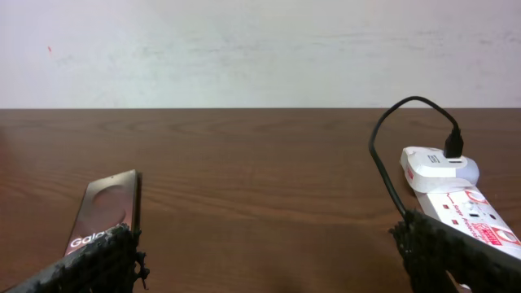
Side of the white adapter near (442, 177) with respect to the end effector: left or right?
right
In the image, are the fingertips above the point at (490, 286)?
yes
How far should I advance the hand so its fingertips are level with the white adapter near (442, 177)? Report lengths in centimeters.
about 18.0 centimeters
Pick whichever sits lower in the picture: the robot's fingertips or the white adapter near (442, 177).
the robot's fingertips
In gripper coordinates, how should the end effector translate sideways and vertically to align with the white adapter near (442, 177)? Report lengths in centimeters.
right by 20.5 centimeters; down by 8.3 centimeters
